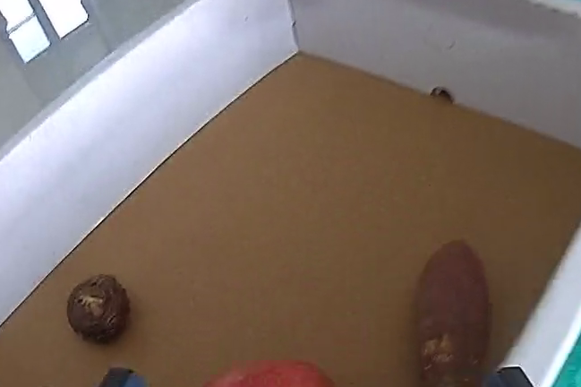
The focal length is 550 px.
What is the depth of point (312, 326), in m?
0.288
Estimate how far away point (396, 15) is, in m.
0.348
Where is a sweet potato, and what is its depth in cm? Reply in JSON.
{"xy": [455, 308], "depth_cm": 23.8}
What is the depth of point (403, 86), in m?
0.388
